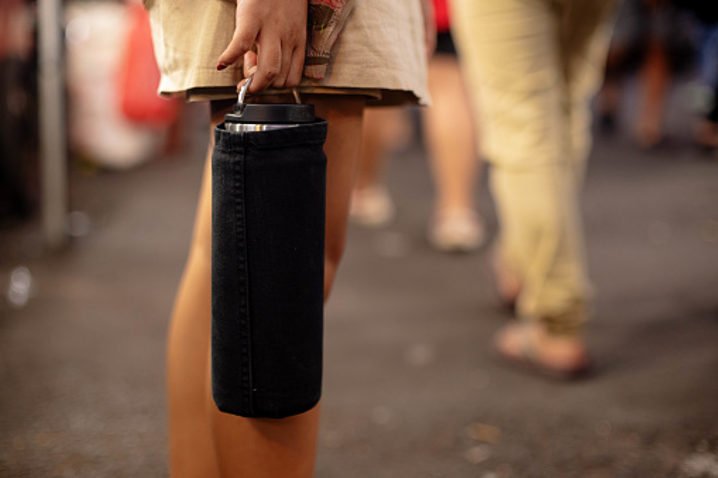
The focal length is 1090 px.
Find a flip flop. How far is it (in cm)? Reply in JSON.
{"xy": [535, 358], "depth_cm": 204.7}
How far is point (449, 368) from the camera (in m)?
2.063
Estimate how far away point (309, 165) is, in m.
1.166
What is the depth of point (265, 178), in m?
1.148
